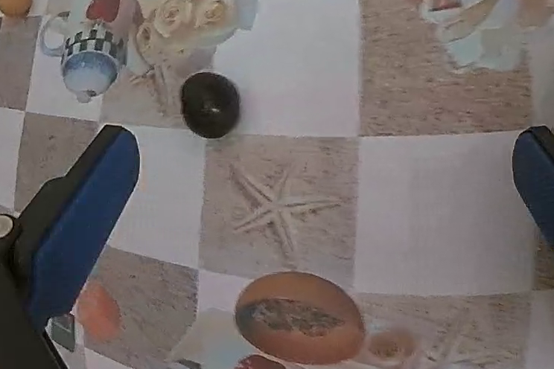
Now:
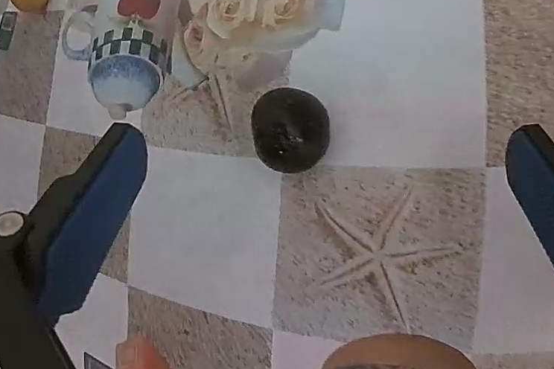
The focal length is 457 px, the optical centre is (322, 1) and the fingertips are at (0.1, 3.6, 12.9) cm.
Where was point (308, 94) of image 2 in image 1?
[224, 77]
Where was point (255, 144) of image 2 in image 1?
[186, 117]
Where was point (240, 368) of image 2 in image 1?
[174, 305]
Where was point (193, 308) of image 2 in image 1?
[138, 254]
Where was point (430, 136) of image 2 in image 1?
[316, 111]
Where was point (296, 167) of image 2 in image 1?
[215, 133]
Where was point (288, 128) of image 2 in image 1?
[205, 100]
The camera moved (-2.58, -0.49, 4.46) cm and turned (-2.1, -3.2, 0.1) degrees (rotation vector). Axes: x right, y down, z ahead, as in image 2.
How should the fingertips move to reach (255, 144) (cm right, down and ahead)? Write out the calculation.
Match in image 1: (186, 117)
Lens distortion: small
With the camera's turn undone = (186, 117) rotated by (2.1, 3.2, -0.1) degrees = (215, 98)
Parallax in y = 98 - 144 = -46 px
Pixels from centre = 98 - 1 = 97 px
Depth = (focal length * move down - pixels from centre * move ahead) / parallax = (457 * (-0.49) - 97 * 4.46) / (-46) = (-223.93 - 432.62) / (-46) = -656.55 / (-46) = 14.3 cm
Right of the camera: about -2.2 cm
Down from the camera: about 4.7 cm
Offset = (right, down, depth) - fingertips = (-2.2, 4.7, 14.3) - (0.1, 3.6, 12.9) = (-2.3, 1.1, 1.4) cm
Would closing now pinch that exact spot? maybe
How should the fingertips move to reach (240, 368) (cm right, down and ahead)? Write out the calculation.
Match in image 1: (174, 305)
Lens distortion: too large to triangulate
Depth: about 12.2 cm
Right of the camera: about -2.9 cm
Down from the camera: about 13.1 cm
Offset = (right, down, depth) - fingertips = (-2.9, 13.1, 12.2) - (0.1, 3.6, 12.9) = (-3.0, 9.5, -0.7) cm
Would closing now pinch that exact spot? no
